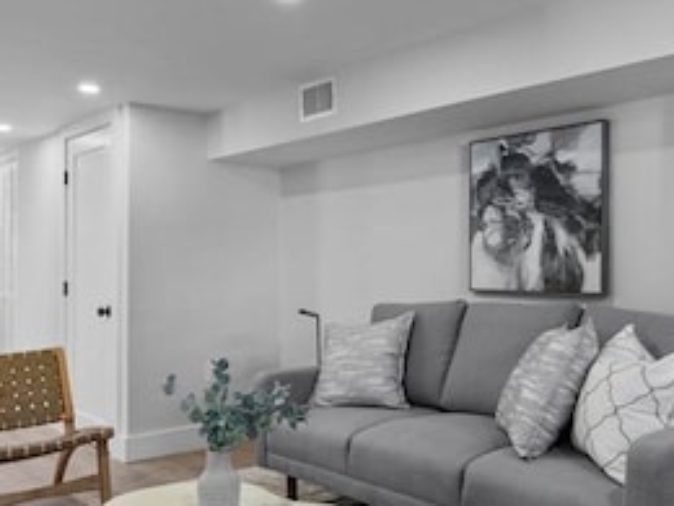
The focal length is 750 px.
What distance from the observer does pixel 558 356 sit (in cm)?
274

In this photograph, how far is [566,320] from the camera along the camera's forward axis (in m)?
3.09

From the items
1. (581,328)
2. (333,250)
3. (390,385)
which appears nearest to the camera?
(581,328)

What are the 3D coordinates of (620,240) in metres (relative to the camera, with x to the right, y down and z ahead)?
(1.27, -0.05, 3.30)

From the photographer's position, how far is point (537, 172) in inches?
141

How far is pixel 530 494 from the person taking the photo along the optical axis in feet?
7.65

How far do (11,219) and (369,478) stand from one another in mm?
4903

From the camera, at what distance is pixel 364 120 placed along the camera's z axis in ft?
12.5

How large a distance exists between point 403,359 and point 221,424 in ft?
4.71

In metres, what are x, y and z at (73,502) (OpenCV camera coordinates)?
(-1.30, 1.24, 3.77)

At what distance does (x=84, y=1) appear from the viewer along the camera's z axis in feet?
9.85

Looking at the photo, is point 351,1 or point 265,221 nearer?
point 351,1

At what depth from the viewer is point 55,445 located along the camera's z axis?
340cm

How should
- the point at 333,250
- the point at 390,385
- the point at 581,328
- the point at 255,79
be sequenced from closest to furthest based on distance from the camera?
the point at 581,328 → the point at 390,385 → the point at 255,79 → the point at 333,250

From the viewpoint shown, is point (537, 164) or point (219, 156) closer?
point (537, 164)

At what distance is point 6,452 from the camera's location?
326cm

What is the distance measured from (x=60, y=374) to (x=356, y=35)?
7.21ft

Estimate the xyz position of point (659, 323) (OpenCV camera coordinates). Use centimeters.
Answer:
(122, 27, 277)

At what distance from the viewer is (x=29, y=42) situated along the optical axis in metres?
3.55

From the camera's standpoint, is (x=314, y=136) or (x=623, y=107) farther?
(x=314, y=136)

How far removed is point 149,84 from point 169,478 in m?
2.19

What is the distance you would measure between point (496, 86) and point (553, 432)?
145 cm

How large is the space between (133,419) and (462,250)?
7.42ft
